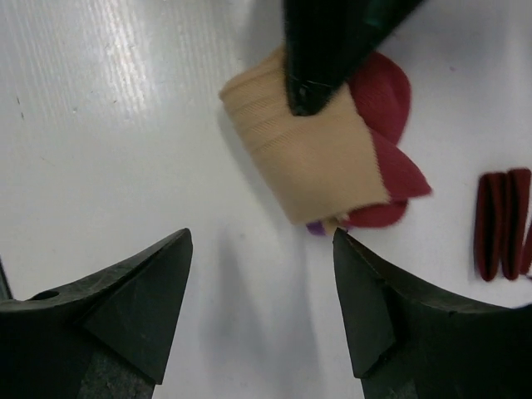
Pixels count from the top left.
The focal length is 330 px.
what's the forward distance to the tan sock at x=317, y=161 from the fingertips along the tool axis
1 inch
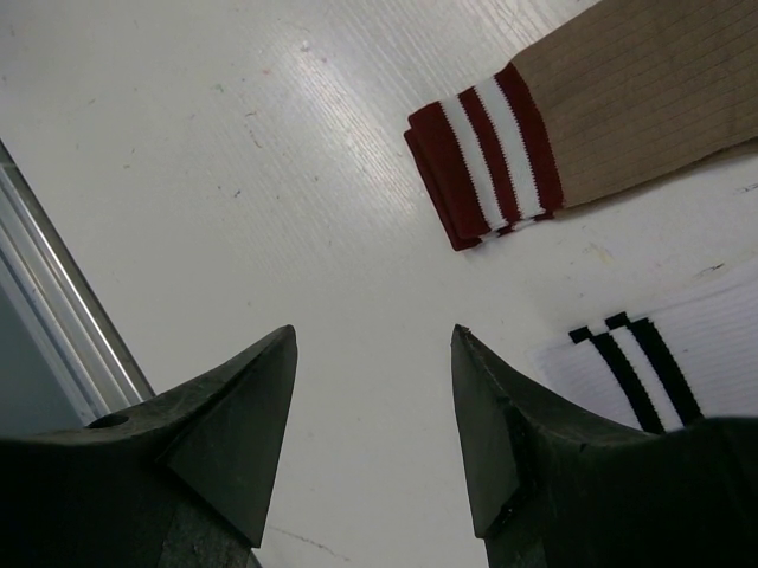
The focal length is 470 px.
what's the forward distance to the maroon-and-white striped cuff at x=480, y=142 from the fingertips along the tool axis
5 inches
